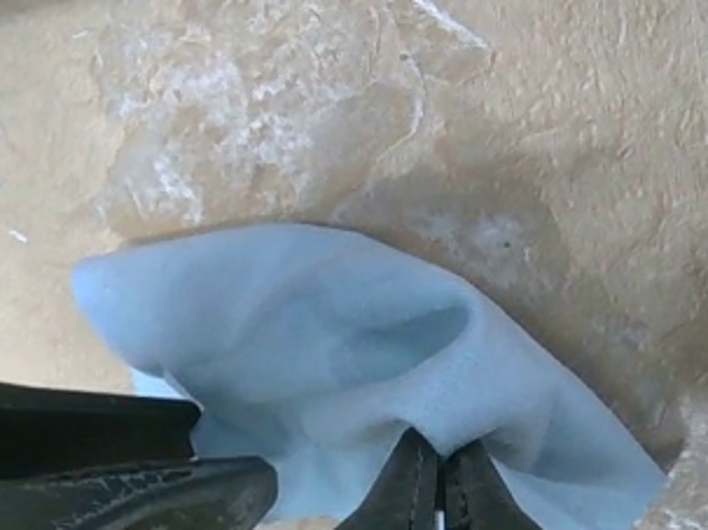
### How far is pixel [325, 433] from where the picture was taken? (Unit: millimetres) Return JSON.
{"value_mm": 162}

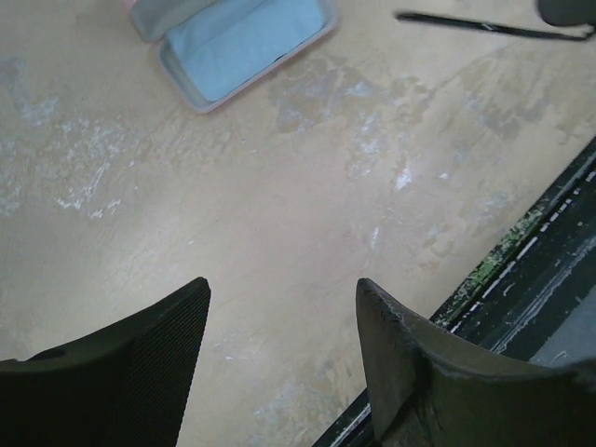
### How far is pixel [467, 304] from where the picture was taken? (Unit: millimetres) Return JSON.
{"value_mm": 422}

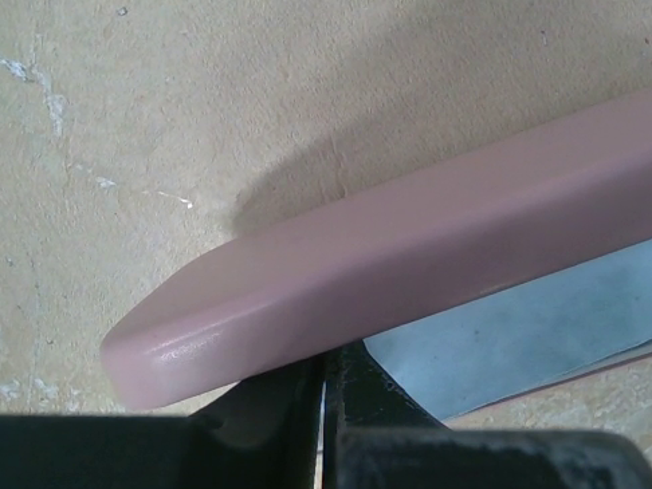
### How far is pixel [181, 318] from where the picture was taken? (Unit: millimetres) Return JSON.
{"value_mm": 96}

